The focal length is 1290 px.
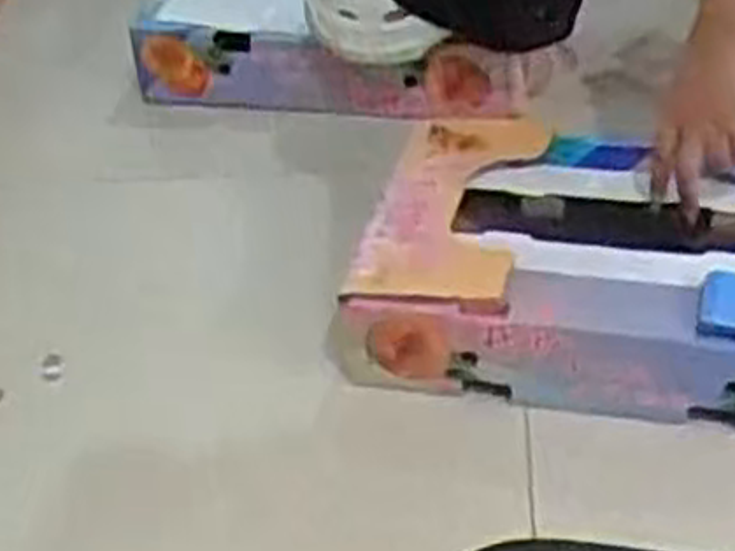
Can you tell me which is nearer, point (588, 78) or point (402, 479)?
point (402, 479)

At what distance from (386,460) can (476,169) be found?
10.47 inches

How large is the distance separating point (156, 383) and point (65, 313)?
109 millimetres

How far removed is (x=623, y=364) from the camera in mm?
948

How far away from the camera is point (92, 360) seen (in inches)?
42.21

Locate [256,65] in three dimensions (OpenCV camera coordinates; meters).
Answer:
(-0.111, -0.211, 1.312)

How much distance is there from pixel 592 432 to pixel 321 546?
8.88 inches

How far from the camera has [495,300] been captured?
0.960 metres

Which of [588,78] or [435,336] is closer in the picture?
[435,336]

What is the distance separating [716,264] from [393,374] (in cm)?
26.2

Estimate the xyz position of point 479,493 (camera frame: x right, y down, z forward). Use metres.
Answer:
(0.084, 0.163, 0.961)

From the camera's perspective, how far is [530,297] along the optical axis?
964mm

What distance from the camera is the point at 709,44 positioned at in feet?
4.403

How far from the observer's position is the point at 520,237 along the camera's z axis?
3.336 feet

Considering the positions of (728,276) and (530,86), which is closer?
(728,276)

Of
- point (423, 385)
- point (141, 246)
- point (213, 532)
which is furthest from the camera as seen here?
point (141, 246)

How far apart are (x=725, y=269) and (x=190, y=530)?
431 millimetres

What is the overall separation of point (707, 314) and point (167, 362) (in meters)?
0.440

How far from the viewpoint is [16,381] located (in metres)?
1.075

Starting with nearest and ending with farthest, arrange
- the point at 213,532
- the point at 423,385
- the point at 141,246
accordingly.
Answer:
1. the point at 213,532
2. the point at 423,385
3. the point at 141,246

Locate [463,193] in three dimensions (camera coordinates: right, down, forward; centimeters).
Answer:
(8.0, -6.7, 106.8)

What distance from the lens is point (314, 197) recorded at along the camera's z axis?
128.9cm

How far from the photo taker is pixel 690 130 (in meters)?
1.015
